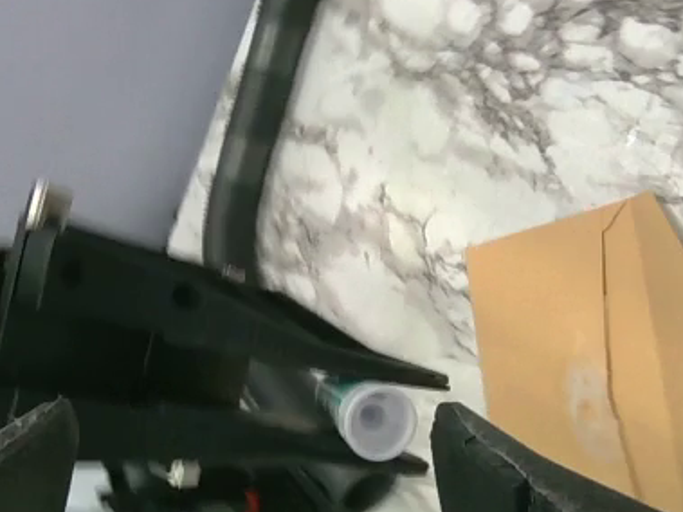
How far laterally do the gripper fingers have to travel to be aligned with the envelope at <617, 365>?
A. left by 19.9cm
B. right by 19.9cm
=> B. right by 19.9cm
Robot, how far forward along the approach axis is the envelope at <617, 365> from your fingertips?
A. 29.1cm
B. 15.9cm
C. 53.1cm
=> B. 15.9cm
